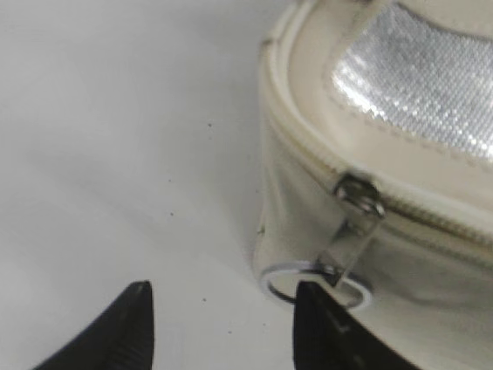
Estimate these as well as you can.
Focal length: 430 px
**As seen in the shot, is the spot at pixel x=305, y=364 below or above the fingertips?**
Below.

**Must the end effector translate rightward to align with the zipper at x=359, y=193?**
Yep.

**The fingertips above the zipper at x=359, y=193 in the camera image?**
Nope.

